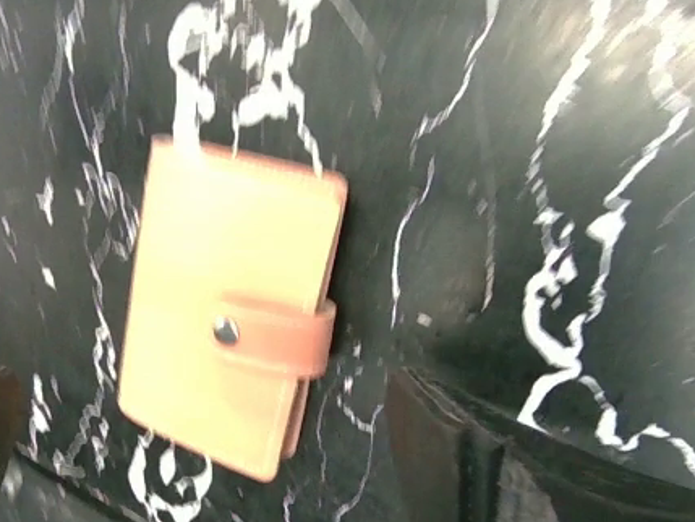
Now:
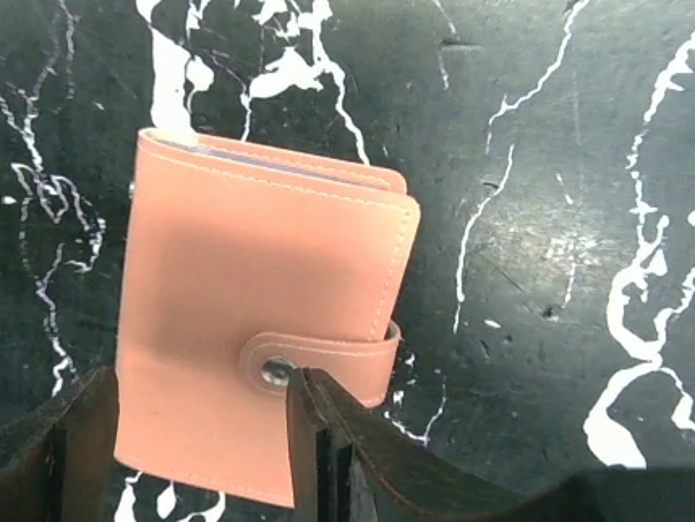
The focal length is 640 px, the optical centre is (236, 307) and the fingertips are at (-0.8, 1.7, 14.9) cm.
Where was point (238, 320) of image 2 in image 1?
[208, 290]
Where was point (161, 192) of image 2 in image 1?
[161, 183]
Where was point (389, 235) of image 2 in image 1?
[315, 222]
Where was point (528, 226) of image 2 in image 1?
[450, 230]
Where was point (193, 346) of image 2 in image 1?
[177, 311]
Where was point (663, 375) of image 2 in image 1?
[583, 384]
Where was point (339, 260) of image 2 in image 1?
[280, 242]
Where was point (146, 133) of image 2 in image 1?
[158, 137]
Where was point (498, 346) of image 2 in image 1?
[431, 342]
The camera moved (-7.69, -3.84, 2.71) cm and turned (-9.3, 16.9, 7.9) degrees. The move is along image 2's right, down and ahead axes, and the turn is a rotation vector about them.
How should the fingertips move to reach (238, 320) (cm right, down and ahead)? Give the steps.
Match in image 1: (208, 290)
Lens distortion: small
Without the rotation = (208, 290) rotated by (9.3, -16.9, -7.9) degrees = (-1, 198)
Shift in x = -1 − 238 = -239 px
Pixels from centre = -1 − 236 = -237 px
Depth = (focal length × move right − pixels from centre × move ahead) ÷ shift = (640 × (-7.69) − (-237) × 2.71) ÷ (-239) = (-4921.6 − (-642.27)) ÷ (-239) = -4279.33 ÷ (-239) = 17.9 cm
Right of the camera = (x − centre x) × depth ÷ focal length = (238 − 236) × 17.9 ÷ 640 = 0.1 cm
Down from the camera = (y − centre y) × depth ÷ focal length = (320 − 307) × 17.9 ÷ 640 = 0.4 cm
From the fingertips = (right, down, depth) − fingertips = (0.1, 0.4, 17.9) − (-0.8, 1.7, 14.9) = (0.9, -1.3, 3.0) cm
Would closing now pinch that exact spot? no
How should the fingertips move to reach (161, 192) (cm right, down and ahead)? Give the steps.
Match in image 1: (161, 183)
Lens distortion: small
Without the rotation = (161, 183) rotated by (9.3, -16.9, -7.9) degrees = (-79, 81)
Shift in x = -79 − 161 = -240 px
Pixels from centre = -79 − 236 = -315 px
Depth = (focal length × move right − pixels from centre × move ahead) ÷ shift = (640 × (-7.69) − (-315) × 2.71) ÷ (-240) = (-4921.6 − (-853.65)) ÷ (-240) = -4067.95 ÷ (-240) = 16.9 cm
Right of the camera = (x − centre x) × depth ÷ focal length = (161 − 236) × 16.9 ÷ 640 = -2.0 cm
Down from the camera = (y − centre y) × depth ÷ focal length = (192 − 307) × 16.9 ÷ 640 = -3.0 cm
From the fingertips = (right, down, depth) − fingertips = (-2.0, -3.0, 16.9) − (-0.8, 1.7, 14.9) = (-1.2, -4.7, 2.0) cm
Would closing now pinch that exact spot? no
